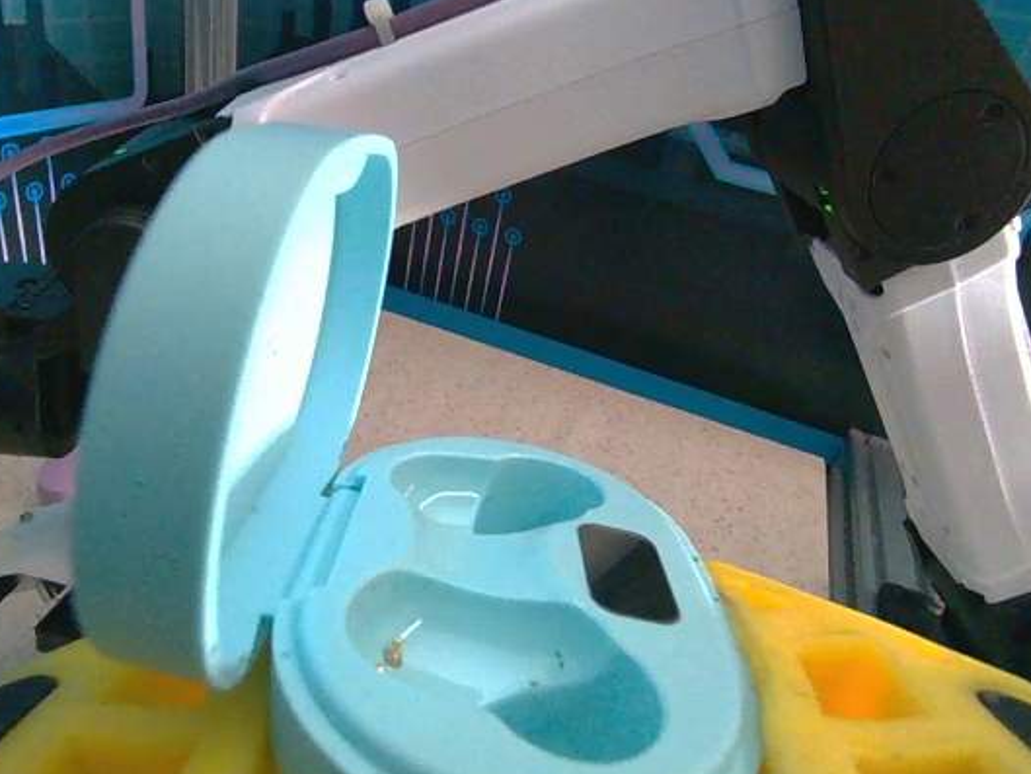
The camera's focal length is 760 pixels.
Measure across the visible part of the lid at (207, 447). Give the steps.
Physical size: about 4.0 cm
Edges: (144, 665), (302, 127)
Size in pixels = sqrt((302 - 144)^2 + (665 - 127)^2) = 561 px
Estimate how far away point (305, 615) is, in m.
0.058
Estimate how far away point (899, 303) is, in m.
0.271
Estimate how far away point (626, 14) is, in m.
0.222
